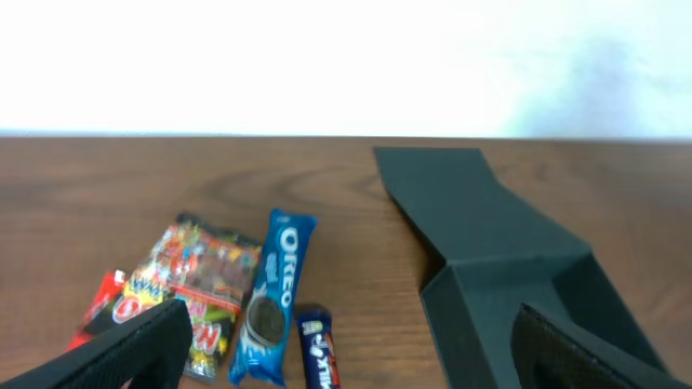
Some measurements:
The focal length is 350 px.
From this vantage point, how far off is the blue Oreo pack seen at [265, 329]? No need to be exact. 12 in.
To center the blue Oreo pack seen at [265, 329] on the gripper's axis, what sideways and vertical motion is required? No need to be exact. 3 in left / 7 in down.
